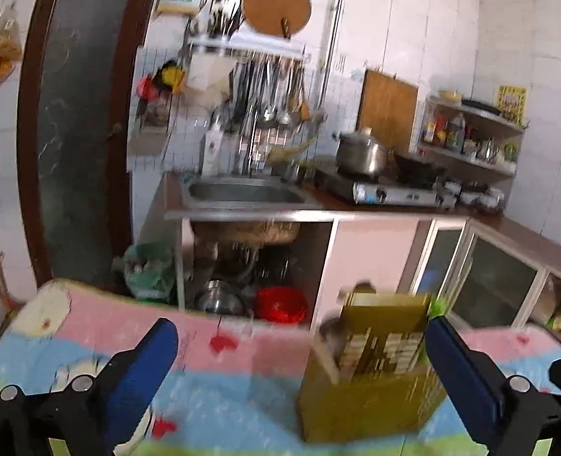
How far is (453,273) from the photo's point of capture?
1.552 metres

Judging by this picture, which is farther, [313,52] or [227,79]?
[313,52]

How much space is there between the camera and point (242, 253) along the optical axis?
147.8cm

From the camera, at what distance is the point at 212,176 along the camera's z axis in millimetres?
1371

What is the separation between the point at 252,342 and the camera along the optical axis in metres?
0.417

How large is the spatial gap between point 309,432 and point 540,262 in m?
1.432

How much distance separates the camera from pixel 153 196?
4.632 feet

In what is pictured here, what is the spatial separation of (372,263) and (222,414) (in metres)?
1.208

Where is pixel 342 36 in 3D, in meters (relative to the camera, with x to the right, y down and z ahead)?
(0.326, -1.064, 1.413)

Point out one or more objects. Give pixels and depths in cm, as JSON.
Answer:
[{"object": "blurred spoon", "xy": [333, 334], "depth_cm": 28.8}]

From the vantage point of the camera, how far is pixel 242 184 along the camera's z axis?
4.367 feet

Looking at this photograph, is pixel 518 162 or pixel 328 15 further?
pixel 518 162

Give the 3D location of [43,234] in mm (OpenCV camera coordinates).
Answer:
(-1272, 24, 1252)

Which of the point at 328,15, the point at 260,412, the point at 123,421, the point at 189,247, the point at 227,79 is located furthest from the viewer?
the point at 328,15

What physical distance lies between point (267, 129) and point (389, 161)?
2.374ft

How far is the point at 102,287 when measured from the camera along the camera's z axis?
1490 mm

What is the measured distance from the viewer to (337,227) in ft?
3.938

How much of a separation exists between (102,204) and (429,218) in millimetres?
1619
